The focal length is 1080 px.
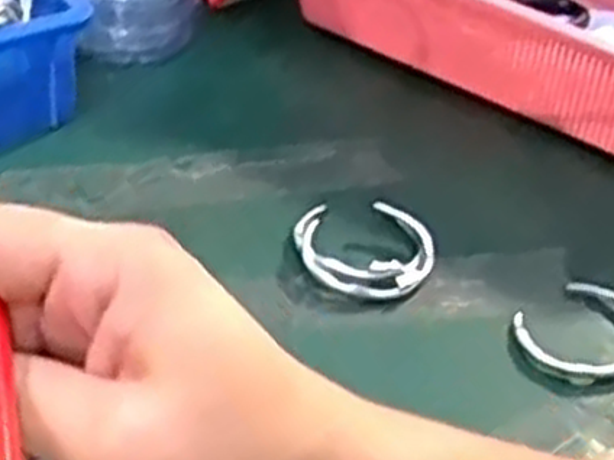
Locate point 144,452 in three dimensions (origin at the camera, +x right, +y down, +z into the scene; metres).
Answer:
(-0.036, 0.049, 0.235)

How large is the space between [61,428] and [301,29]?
0.506 meters

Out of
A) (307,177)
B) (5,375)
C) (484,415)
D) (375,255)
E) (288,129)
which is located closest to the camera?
(5,375)

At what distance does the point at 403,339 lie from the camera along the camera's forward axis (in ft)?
1.649

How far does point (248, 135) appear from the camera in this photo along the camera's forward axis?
0.681 meters

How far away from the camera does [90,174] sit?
1.860ft

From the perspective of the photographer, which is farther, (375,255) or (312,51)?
(312,51)

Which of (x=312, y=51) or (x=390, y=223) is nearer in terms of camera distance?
(x=390, y=223)

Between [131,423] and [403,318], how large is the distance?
286 millimetres

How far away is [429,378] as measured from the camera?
1.632 feet

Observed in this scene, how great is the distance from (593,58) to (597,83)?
0.70 inches

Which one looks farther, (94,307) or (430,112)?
(430,112)

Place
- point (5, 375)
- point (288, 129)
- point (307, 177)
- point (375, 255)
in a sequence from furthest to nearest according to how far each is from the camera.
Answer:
point (288, 129), point (307, 177), point (375, 255), point (5, 375)

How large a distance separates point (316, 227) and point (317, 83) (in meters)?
0.178

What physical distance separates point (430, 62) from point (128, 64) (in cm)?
18.5

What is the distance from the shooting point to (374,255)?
54.7cm

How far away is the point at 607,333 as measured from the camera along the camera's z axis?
0.525 m

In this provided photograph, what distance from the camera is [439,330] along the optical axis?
1.669ft

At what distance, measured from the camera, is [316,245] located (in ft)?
1.787

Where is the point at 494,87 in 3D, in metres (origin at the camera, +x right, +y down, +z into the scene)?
(0.109, -0.083, 0.643)

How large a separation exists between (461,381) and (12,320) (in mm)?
281

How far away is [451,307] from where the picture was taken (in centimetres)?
52.0

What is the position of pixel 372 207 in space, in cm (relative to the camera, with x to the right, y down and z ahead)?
(3.3, -1.1, 55.1)
